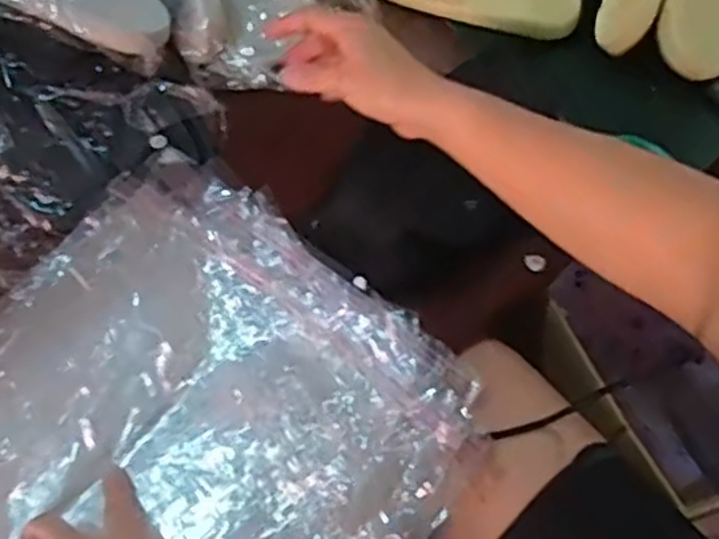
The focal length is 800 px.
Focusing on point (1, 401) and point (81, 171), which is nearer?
point (1, 401)

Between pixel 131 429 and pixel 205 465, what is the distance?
63mm

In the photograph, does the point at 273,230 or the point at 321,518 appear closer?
the point at 321,518

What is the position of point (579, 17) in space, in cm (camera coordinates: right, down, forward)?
(22.0, -25.1, 77.3)

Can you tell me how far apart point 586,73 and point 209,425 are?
479 millimetres

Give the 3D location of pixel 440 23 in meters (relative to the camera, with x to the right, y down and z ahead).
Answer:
(0.080, -0.245, 0.776)

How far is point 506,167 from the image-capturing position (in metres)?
0.526

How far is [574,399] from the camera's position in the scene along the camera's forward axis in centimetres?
70.4

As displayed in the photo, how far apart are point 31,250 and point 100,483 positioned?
0.206m

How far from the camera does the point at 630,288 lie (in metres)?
0.514

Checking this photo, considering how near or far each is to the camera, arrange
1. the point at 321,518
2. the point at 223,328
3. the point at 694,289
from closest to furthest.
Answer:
the point at 694,289 < the point at 321,518 < the point at 223,328

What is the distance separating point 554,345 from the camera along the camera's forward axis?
73.1 cm

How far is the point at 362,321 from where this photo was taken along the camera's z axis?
63.0 centimetres

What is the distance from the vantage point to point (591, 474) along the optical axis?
619 mm

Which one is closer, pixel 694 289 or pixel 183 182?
pixel 694 289

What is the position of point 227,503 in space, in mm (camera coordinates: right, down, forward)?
(-94, 166, 598)

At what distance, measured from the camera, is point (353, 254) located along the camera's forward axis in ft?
2.105

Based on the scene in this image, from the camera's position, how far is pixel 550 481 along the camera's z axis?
612 millimetres

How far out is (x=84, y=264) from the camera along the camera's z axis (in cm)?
64.7

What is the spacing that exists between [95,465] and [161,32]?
37.0cm

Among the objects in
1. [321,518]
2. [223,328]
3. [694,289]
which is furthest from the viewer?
[223,328]

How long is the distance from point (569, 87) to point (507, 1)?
109mm

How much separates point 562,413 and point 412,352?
0.481 feet
